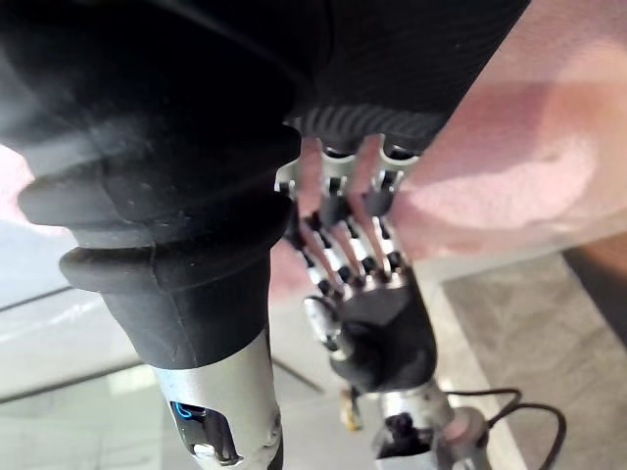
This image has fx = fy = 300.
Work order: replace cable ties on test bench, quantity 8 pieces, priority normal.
Of the two, the spot at pixel x=435, y=108 and the spot at x=510, y=165, which one is farther back?
The spot at x=510, y=165
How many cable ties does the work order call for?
The work order calls for 8 pieces.
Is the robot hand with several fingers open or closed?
It looks open, with its fingers stretched out.
From the camera, how far is the spot at pixel x=207, y=321? Round it.
0.07 m
What depth would a depth sensor at the camera report for the spot at pixel x=414, y=195? Round it.
0.26 m
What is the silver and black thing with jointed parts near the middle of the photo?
It is a robotic hand.
please estimate depth for the spot at pixel x=414, y=438
Round it.
0.25 m
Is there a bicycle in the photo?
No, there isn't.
